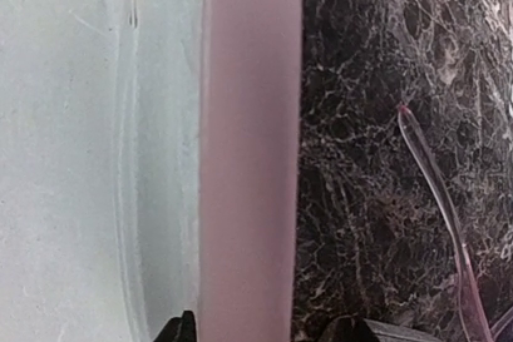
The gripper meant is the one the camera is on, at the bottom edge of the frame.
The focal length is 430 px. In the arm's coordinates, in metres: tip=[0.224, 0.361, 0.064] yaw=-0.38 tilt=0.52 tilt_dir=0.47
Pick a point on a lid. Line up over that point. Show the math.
Lid: pixel (107, 137)
Where the gripper would land: (213, 262)
Offset right in the image ≈ -0.033 m
Offset up in the image ≈ 0.044 m
Image right, in the arm's axes = (cos(yaw), sin(yaw)) = (cos(-0.38), sin(-0.38)) = (0.929, -0.371)
Image up, in the arm's axes = (-sin(yaw), cos(yaw)) = (0.371, 0.929)
Move = offset right × image right + offset up × image up = -0.033 × (0.929, -0.371) + 0.044 × (0.371, 0.929) = (-0.014, 0.053) m
Goal = tip + move = (0.224, 0.361) + (-0.014, 0.053) = (0.210, 0.414) m
Length of the move = √((-0.014)² + 0.053²) = 0.055 m
Lined up already (within 0.02 m)? 0.055 ≥ 0.02, so no
